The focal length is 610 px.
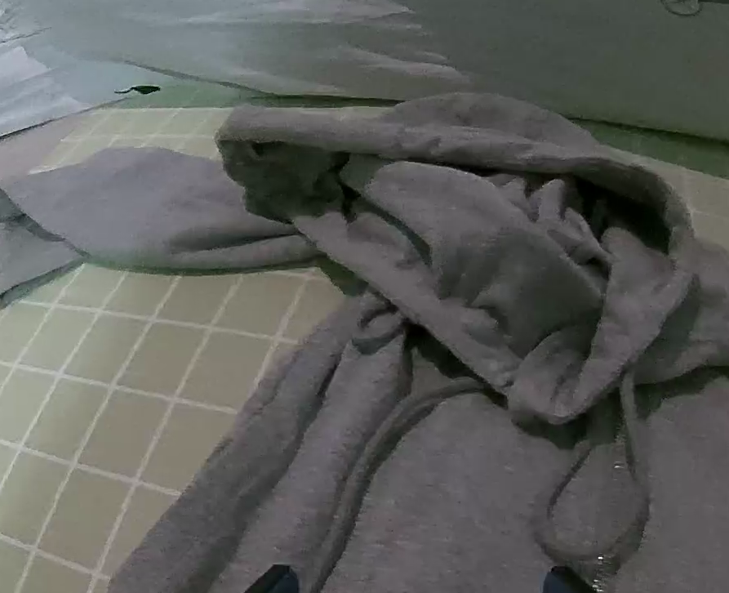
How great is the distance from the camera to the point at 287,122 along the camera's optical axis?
319 mm

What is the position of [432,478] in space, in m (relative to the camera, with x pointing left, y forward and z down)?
(-0.027, 0.232, 0.072)

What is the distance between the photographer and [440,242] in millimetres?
275

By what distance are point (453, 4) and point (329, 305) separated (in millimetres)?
235

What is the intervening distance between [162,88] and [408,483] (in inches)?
16.17

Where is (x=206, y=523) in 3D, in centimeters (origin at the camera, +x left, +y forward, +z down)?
(6.4, 22.1, 8.6)

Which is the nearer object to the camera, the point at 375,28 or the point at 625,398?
the point at 625,398

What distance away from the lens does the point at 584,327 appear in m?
0.263

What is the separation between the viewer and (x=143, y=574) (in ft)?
0.643

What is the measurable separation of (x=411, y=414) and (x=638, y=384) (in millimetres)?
104

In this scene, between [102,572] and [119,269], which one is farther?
[119,269]

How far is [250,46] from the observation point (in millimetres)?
432

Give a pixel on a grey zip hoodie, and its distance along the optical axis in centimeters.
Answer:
(503,461), 23.4 centimeters

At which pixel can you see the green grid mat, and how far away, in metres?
(13, 412), 0.274 metres

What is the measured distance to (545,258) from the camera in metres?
0.251

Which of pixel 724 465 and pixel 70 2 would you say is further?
pixel 70 2

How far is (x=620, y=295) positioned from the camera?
0.256 m

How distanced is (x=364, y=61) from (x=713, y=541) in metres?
0.374

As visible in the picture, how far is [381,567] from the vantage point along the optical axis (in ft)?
0.681
